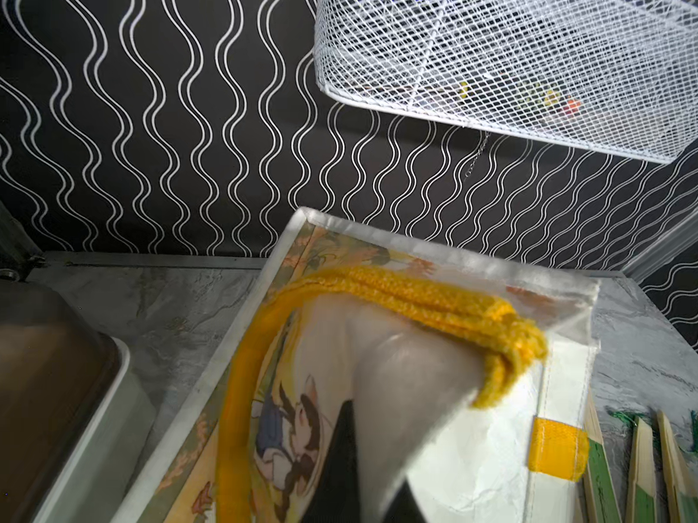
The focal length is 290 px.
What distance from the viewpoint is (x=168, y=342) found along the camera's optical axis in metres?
0.38

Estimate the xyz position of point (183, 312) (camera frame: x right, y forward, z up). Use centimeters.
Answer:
(-21.8, 40.6, -6.3)

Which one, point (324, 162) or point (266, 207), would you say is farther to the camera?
point (266, 207)

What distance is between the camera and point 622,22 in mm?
187

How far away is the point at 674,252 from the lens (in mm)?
616

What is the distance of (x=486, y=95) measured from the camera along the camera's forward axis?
0.21 metres

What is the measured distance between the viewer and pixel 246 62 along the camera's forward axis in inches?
12.03

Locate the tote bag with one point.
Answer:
[467, 453]

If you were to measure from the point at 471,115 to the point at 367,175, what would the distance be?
0.690ft

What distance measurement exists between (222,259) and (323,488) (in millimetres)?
458

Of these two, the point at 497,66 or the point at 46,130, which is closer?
the point at 497,66

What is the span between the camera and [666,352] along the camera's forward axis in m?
0.53

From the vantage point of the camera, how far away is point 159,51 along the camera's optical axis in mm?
292

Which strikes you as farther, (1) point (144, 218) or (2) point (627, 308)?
(2) point (627, 308)

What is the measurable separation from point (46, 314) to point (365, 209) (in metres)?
0.36

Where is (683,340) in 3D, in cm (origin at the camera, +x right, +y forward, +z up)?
(68.5, 56.2, -15.1)

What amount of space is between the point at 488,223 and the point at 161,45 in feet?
1.69

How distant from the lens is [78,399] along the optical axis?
20.6 cm
